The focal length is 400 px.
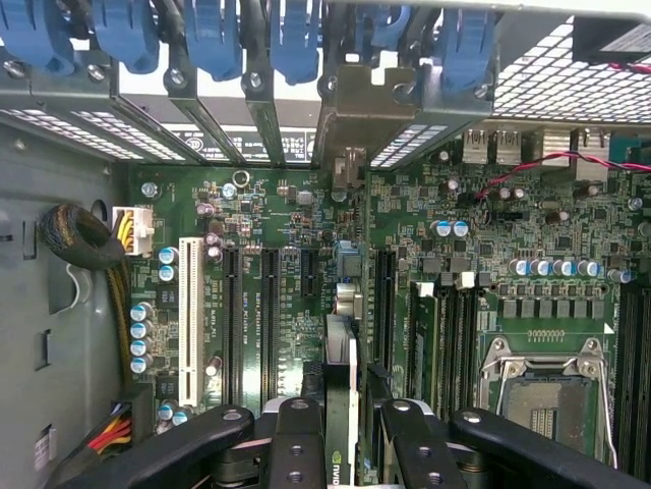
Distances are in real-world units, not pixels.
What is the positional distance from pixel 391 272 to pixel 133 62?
157 millimetres

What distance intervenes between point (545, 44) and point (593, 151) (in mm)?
110

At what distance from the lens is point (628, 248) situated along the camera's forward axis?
228 millimetres

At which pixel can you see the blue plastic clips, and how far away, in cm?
[296,35], 9.2 cm

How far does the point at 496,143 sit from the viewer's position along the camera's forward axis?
0.204 meters

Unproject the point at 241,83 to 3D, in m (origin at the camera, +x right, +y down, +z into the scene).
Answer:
(-0.022, -0.044, 0.105)

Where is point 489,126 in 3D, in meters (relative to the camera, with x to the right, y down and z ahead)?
(0.081, -0.060, 0.194)

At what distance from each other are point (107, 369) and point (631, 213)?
299mm

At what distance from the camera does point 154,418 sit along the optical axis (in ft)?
0.687

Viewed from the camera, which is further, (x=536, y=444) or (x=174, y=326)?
(x=174, y=326)

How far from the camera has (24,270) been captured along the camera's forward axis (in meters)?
0.142

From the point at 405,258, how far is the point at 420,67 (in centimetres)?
12.7

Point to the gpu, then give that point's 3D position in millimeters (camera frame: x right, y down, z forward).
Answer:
(341, 378), at (5, 43, 132)

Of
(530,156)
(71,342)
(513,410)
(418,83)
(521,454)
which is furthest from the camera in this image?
(513,410)

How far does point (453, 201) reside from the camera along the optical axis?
0.220 metres

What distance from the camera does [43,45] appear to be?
0.298 feet

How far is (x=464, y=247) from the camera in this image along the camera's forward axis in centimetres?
22.1

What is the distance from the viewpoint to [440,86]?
0.350ft

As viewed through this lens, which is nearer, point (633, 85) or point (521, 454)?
point (521, 454)
